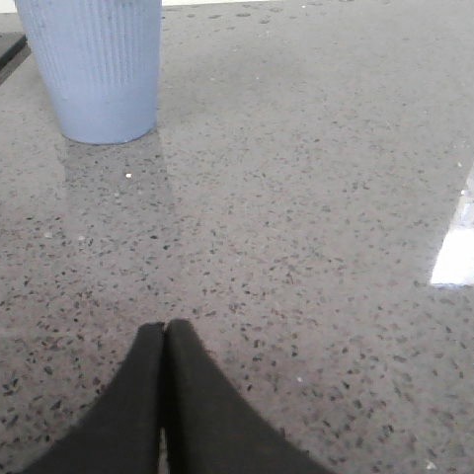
the pale blue ribbed cup sideways distance from gripper: left: 33 mm
Own-frame vertical end effector shift toward the pale blue ribbed cup: up
fingertip plane to the pale blue ribbed cup: 147 mm
